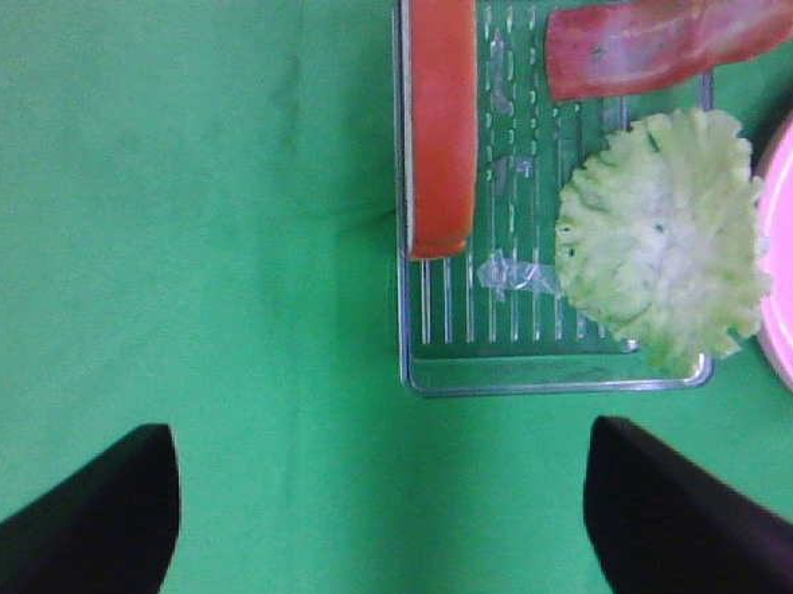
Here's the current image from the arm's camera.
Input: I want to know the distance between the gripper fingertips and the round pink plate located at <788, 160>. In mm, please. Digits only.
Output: 286
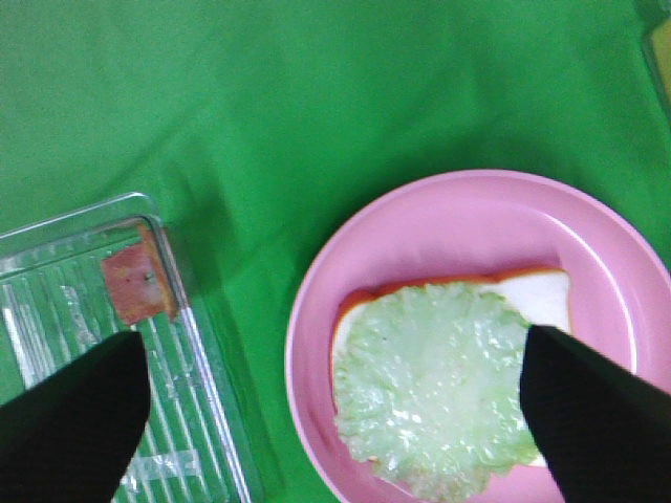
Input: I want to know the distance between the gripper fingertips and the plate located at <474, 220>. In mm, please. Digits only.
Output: 188
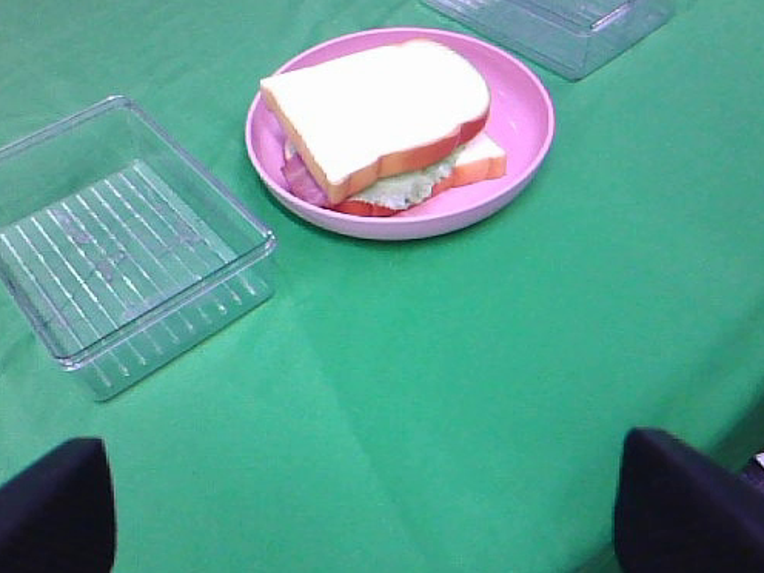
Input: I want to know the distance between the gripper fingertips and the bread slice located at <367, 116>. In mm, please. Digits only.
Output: 392
